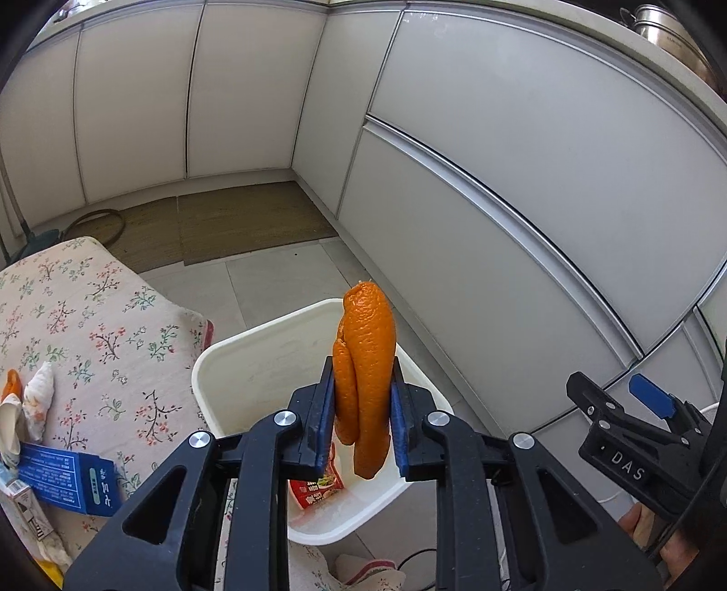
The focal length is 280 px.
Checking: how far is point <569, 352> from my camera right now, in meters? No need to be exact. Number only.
0.33
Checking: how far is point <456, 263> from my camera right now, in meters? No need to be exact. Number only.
0.49
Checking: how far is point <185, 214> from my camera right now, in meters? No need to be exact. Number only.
0.76
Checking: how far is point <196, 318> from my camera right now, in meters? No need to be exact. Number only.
0.32
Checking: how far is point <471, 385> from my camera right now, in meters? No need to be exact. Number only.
0.52
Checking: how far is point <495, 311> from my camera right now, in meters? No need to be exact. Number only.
0.44
